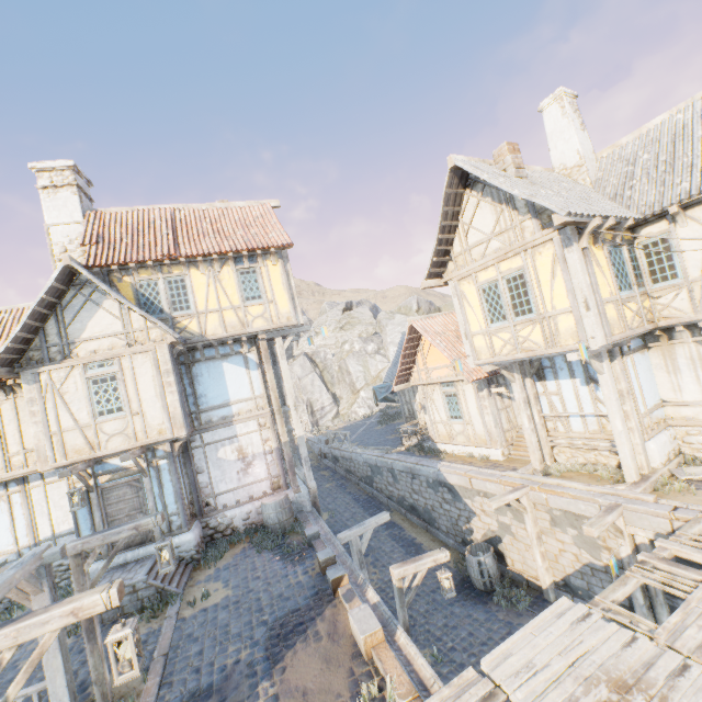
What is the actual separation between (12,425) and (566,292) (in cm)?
1680

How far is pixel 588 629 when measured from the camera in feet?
17.3

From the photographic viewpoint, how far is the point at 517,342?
10.2 m

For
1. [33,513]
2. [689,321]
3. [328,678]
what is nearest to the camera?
[328,678]

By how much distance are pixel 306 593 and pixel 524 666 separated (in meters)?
4.92

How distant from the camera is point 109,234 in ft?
41.0

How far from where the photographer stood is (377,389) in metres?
25.8

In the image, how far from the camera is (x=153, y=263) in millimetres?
11797

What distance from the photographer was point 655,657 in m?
4.62

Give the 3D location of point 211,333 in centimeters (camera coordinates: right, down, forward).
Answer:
(-495, -60, 1241)

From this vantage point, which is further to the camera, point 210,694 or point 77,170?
point 77,170

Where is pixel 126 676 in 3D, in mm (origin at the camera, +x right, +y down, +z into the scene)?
(-2634, 3818, 4121)

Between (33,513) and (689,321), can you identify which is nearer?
(689,321)

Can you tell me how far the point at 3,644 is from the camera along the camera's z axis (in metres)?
3.72

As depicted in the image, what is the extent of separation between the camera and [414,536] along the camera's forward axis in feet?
50.0

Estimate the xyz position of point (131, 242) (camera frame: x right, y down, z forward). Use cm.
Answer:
(-773, -380, 1234)

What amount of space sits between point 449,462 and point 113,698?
12.2m

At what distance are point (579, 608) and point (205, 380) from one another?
38.8ft

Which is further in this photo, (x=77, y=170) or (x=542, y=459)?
(x=77, y=170)

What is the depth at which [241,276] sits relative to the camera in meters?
13.0

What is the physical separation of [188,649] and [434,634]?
691cm

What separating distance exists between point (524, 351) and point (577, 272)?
8.28ft

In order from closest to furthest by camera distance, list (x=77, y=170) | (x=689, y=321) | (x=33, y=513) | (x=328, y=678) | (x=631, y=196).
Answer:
(x=328, y=678) → (x=689, y=321) → (x=631, y=196) → (x=33, y=513) → (x=77, y=170)
